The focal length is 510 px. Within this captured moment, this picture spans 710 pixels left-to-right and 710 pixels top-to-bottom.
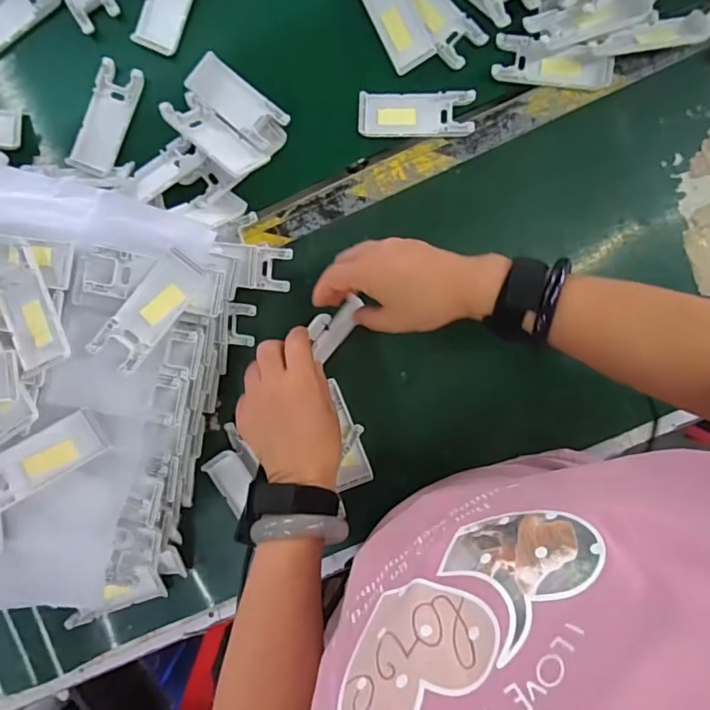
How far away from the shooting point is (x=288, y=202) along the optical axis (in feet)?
1.623

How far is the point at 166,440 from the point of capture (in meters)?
0.427

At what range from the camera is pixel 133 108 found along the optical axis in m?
0.494

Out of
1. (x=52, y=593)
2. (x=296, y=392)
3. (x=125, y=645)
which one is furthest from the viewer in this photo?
(x=125, y=645)

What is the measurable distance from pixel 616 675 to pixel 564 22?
52.1 centimetres

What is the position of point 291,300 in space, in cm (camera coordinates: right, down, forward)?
(-6.0, -5.2, 48.8)

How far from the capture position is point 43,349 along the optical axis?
0.399m

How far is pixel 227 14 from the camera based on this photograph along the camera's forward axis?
48.3 centimetres

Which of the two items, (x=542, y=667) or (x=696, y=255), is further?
(x=696, y=255)

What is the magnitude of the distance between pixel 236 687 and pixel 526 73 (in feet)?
1.794

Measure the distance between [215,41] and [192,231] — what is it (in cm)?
20.0

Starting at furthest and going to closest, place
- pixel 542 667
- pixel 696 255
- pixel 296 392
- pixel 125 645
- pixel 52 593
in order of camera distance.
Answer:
pixel 125 645, pixel 696 255, pixel 52 593, pixel 296 392, pixel 542 667

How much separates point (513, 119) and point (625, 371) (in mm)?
274

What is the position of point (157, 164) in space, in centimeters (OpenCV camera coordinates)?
(-18.8, -18.1, 48.7)

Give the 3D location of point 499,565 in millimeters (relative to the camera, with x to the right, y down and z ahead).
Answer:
(64, 93, 227)

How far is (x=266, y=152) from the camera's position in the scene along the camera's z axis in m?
0.476

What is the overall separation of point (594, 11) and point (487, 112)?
0.115m

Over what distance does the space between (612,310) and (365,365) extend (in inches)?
9.01

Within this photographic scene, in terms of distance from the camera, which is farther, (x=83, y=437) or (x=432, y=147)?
(x=432, y=147)

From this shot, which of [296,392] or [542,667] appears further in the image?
[296,392]

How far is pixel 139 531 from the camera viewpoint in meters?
0.425

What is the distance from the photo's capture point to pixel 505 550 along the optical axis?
23.1 centimetres

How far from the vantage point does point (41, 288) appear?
1.310ft
